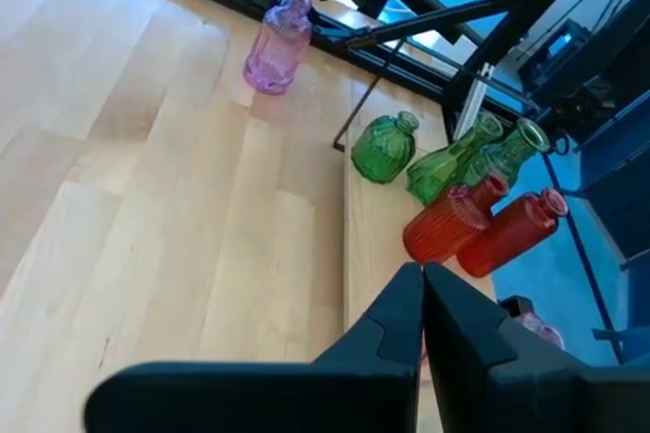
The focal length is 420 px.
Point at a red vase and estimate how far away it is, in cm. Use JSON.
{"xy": [526, 222], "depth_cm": 43.2}
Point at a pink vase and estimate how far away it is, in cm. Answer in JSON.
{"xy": [283, 39], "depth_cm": 50.8}
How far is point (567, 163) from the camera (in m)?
3.012
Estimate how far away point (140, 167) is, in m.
0.404
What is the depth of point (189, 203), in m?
0.411
